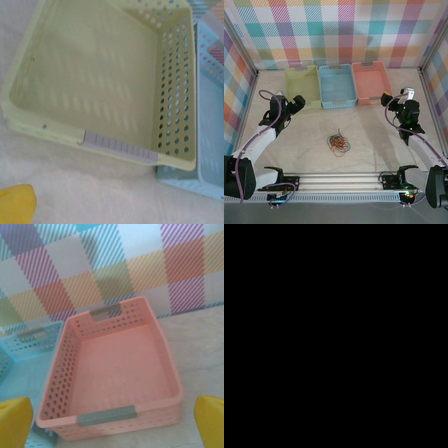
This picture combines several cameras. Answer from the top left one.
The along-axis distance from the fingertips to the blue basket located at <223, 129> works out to 0.318 meters.
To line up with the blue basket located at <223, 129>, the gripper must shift right.
